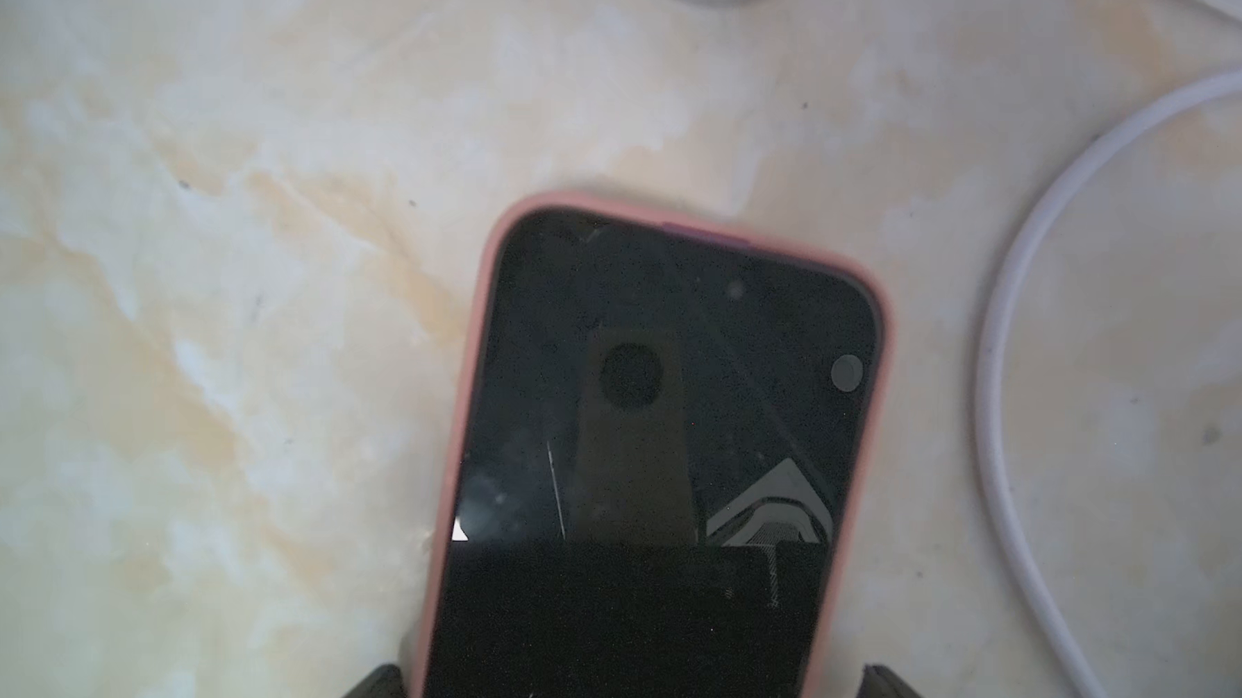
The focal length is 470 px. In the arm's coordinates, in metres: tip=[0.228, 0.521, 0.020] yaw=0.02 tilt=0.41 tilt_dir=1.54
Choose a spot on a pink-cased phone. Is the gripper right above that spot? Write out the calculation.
Pink-cased phone: pixel (709, 232)
Where the gripper would land: (638, 671)
Error right in the picture ≈ 0.013 m
Error up in the picture ≈ 0.081 m
Picture right, in the arm's axes = (cos(yaw), sin(yaw)) = (cos(0.02), sin(0.02)) = (1.000, 0.020)
Picture up, in the arm's axes = (-sin(yaw), cos(yaw)) = (-0.020, 1.000)
Move = error right × picture right + error up × picture up = 0.013 × (1.000, 0.020) + 0.081 × (-0.020, 1.000) = (0.011, 0.081) m
Goal = tip + move = (0.228, 0.521) + (0.011, 0.081) = (0.239, 0.602) m
Length of the move = √(0.011² + 0.081²) = 0.082 m
Lined up (within 0.02 m)? 0.082 ≥ 0.02, so no
